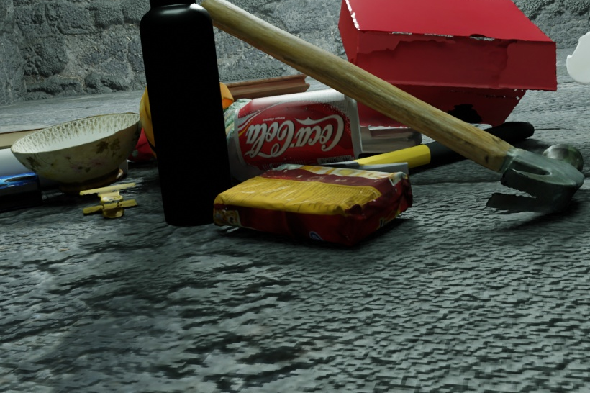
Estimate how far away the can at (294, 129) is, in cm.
57.8
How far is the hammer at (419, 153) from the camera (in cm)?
66.7
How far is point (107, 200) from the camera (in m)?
0.596
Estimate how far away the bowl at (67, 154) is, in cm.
73.1
